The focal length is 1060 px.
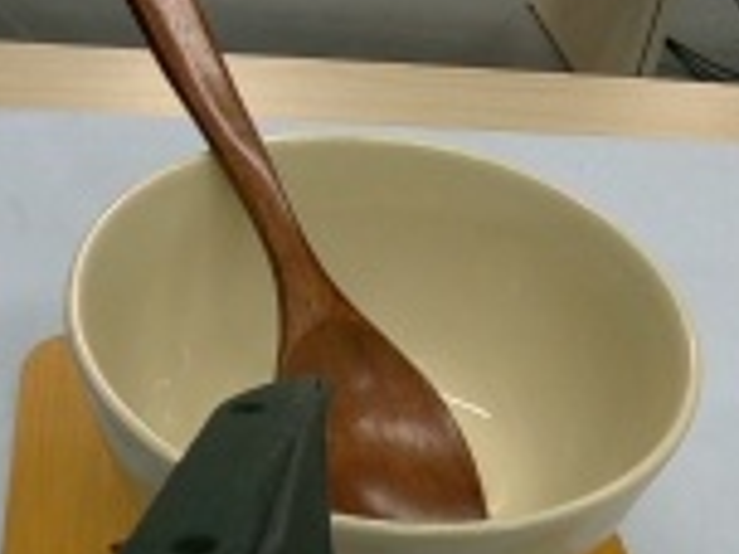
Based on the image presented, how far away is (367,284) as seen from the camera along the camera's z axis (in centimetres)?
26.2

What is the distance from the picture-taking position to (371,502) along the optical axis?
20.9cm

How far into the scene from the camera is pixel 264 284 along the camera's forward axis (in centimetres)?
25.2

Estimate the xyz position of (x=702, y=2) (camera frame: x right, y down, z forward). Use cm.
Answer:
(74.4, -60.9, 234.6)

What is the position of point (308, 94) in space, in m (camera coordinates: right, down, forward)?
(-0.024, -0.075, 0.456)

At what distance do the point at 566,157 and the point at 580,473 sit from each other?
20.3 cm

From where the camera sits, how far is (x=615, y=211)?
1.236 ft

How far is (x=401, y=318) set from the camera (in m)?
0.264

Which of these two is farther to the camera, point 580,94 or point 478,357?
point 580,94

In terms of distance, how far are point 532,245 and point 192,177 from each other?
0.258 feet

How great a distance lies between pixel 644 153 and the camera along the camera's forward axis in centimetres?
41.6

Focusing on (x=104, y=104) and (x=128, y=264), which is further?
(x=104, y=104)

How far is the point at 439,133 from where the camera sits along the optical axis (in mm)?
411

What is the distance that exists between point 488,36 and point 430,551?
2.118 meters

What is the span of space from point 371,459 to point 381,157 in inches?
3.02

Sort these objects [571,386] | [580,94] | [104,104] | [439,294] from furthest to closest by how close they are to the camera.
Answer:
1. [580,94]
2. [104,104]
3. [439,294]
4. [571,386]

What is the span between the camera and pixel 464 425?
0.257m

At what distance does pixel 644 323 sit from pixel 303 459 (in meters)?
0.147

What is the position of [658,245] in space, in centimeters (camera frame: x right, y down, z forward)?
(10.1, -1.1, 36.2)

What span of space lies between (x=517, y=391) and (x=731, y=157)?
21.7cm

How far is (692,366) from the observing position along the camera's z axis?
0.198 meters

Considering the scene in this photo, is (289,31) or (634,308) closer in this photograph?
(634,308)

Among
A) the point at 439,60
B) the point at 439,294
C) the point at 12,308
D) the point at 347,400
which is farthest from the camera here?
the point at 439,60
